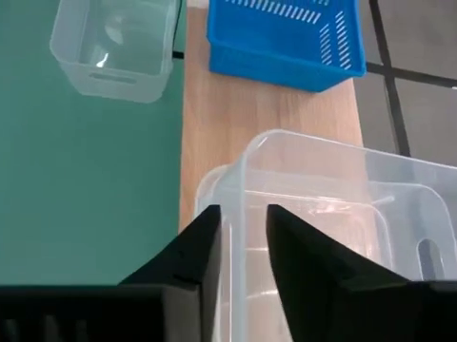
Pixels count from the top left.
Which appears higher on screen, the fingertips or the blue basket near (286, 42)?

the blue basket near (286, 42)

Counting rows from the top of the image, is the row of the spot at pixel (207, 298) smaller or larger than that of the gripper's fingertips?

larger

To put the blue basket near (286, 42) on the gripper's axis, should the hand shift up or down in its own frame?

up

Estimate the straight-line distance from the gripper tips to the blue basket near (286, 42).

0.304 m

